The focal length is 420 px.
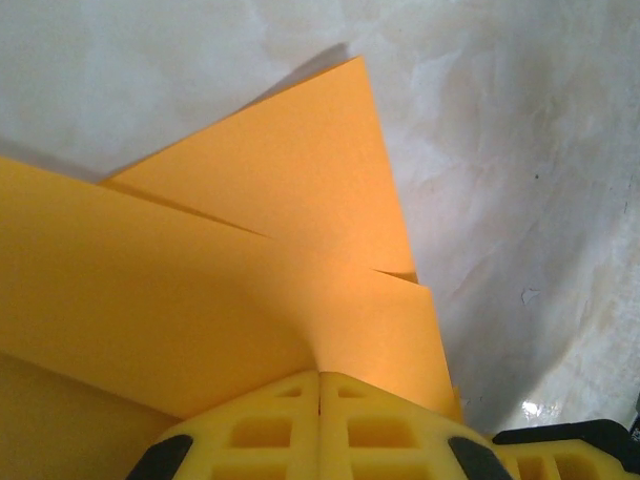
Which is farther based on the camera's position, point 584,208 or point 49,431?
point 584,208

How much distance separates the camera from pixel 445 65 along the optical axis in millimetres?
104

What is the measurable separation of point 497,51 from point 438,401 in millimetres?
106

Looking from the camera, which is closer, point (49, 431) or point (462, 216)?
point (49, 431)

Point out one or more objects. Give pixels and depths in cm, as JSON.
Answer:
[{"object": "orange paper", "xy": [249, 259], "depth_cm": 7.2}]

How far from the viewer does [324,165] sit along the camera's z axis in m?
0.084

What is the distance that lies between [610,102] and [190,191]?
0.197 m

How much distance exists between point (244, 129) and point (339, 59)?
0.027 meters

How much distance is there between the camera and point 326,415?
71 mm

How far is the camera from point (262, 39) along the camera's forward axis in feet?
0.233

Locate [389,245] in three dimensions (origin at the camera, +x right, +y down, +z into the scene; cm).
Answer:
(1.7, 0.1, 10.0)

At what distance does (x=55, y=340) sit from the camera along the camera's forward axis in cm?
5.5

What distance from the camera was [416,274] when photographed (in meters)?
0.112

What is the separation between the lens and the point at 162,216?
61 millimetres

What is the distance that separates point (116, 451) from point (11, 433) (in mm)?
15

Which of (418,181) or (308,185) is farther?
(418,181)

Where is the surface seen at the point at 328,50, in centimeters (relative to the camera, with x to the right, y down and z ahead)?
(0.2, -3.7, 8.1)

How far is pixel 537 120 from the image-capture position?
142mm
